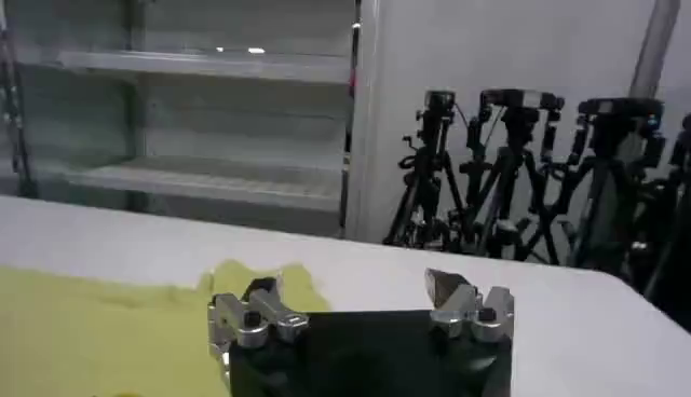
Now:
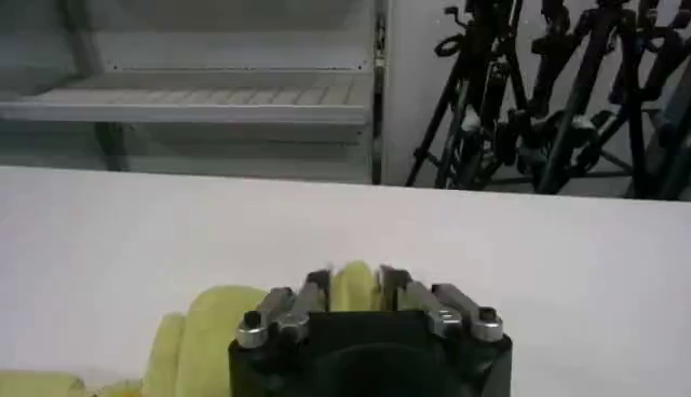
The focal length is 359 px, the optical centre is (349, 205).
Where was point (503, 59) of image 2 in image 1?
[436, 175]
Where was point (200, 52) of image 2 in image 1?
[222, 149]
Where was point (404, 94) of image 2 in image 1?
[377, 195]
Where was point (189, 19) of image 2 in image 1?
[218, 126]
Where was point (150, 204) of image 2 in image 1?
[194, 229]
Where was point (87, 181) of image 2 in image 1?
[158, 216]
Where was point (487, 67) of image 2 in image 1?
[425, 179]
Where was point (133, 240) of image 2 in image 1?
[186, 241]
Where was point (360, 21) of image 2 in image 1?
[345, 139]
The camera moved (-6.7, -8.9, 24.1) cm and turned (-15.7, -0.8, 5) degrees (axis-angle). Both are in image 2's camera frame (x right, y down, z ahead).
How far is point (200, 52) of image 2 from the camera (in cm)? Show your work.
Same point in image 1: (222, 149)
Lens distortion: small
Without the rotation = (222, 149) rotated by (15.7, 0.8, -5) degrees = (208, 54)
Shift in x = 208 - 200 = 8 px, too small to triangulate
Depth ≈ 109.6 cm
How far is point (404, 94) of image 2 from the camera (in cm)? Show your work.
Same point in image 1: (377, 195)
Lens distortion: small
Without the rotation = (377, 195) rotated by (15.7, 0.8, -5) degrees = (378, 90)
Shift in x = 378 - 404 = -26 px
Pixels from centre = 378 - 349 = 29 px
Depth = (focal length × move right - pixels from centre × move ahead) / shift = (359 × (-6.7) - 29 × 24.1) / (-26) = (-2405.3 - 698.9) / (-26) = -3104.2 / (-26) = 119.4 cm
